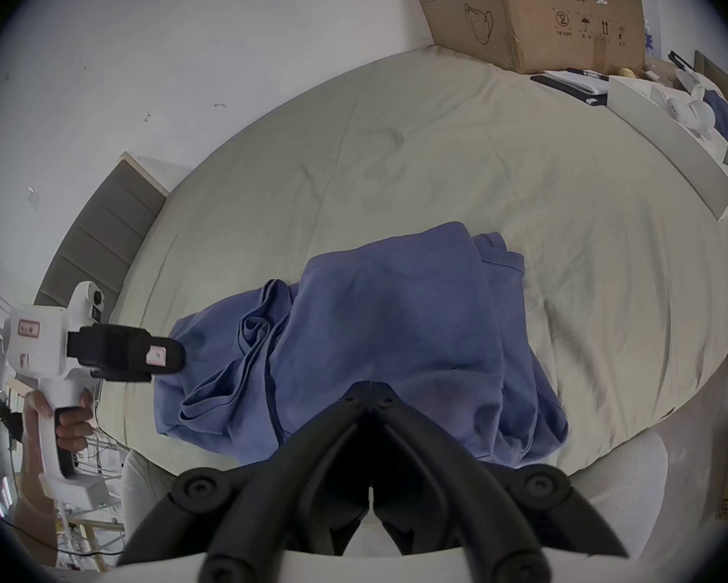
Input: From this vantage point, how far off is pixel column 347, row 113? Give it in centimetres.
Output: 43.4 cm
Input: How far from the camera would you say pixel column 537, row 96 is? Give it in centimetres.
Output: 25.5 cm
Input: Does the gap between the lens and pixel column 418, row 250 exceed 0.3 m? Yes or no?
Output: no
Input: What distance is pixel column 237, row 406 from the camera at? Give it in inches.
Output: 8.3 in
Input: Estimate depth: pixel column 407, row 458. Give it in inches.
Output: 2.5 in
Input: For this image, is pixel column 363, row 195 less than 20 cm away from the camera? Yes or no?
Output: no
